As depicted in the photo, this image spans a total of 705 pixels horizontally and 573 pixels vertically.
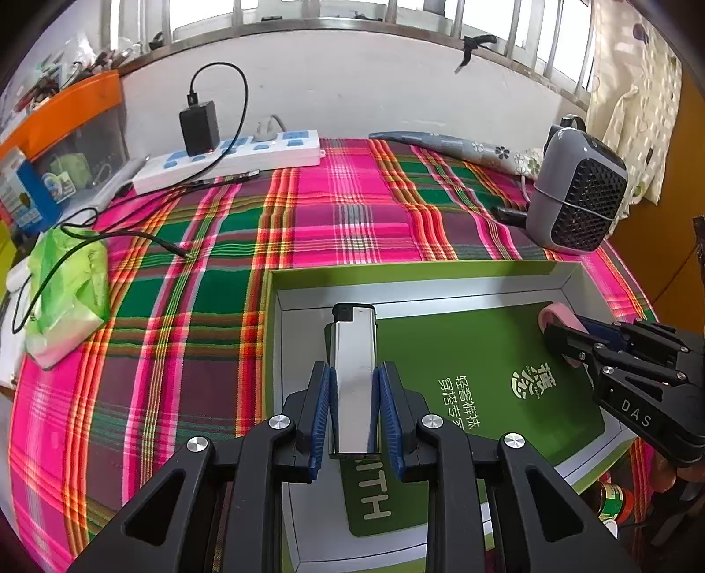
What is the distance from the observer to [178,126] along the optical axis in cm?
36.6

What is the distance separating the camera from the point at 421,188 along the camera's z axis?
0.902 feet

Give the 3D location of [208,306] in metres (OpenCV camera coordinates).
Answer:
(-0.093, 0.004, 0.159)

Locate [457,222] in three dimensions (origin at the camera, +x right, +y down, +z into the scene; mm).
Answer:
(96, -70, 228)

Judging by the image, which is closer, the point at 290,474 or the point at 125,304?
the point at 290,474

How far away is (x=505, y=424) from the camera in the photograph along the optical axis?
0.12 meters

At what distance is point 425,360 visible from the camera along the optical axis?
146 mm

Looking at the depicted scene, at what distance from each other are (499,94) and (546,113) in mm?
164

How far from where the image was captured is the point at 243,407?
0.12 metres

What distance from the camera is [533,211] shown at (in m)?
0.21

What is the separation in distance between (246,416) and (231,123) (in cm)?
50.7

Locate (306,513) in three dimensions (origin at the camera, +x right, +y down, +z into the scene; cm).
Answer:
(-2.0, 9.6, 9.3)

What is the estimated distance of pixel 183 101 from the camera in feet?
1.09

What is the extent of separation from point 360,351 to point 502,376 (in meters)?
0.09

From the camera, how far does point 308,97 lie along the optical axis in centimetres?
39.3

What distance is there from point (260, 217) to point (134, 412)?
0.18 metres

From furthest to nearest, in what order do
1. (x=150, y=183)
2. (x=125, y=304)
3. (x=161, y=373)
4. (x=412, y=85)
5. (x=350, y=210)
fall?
(x=412, y=85)
(x=150, y=183)
(x=350, y=210)
(x=125, y=304)
(x=161, y=373)

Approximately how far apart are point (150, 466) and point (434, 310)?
7.65 inches

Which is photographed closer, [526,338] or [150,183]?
[526,338]

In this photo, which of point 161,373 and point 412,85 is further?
point 412,85

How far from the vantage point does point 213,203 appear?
237 millimetres

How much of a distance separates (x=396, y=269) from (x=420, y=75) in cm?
48.5

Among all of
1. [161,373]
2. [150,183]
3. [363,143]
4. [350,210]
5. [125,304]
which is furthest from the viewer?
[363,143]
